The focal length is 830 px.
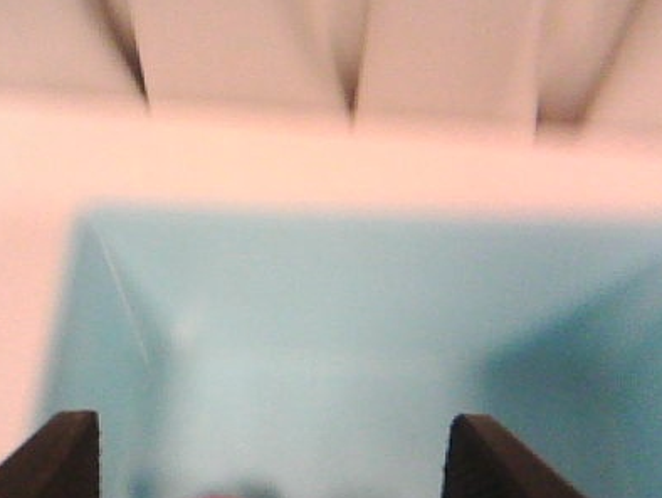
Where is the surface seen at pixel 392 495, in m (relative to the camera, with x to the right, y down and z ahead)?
(0.026, 0.105, 0.355)

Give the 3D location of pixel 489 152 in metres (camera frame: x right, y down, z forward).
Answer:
(0.087, -0.053, 0.467)

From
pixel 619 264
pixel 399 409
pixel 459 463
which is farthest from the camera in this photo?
pixel 399 409

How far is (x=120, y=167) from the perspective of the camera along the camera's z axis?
0.453 m

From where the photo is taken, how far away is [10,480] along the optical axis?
0.286ft

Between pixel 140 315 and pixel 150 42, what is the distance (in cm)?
14.9

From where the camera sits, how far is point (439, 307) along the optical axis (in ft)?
1.170

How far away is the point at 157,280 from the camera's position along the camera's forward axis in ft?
1.128

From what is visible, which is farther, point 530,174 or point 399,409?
point 530,174

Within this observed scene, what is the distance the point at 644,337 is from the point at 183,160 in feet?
0.821

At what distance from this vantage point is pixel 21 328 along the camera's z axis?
0.396 m

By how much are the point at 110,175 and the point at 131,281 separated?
0.127m

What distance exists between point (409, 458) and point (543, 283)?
96mm

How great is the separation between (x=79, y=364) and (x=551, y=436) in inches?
8.11

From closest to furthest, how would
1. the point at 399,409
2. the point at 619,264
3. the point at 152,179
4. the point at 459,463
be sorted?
1. the point at 459,463
2. the point at 619,264
3. the point at 399,409
4. the point at 152,179

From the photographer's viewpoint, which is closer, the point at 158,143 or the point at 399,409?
the point at 399,409

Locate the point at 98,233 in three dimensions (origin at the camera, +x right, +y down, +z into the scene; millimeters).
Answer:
(-90, -6, 314)

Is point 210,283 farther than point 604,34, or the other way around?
point 604,34

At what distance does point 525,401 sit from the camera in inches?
14.89

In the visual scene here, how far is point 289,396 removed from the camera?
1.237 ft

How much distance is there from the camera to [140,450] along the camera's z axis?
14.08 inches

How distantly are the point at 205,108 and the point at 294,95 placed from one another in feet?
0.177

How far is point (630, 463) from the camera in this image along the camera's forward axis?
0.356m
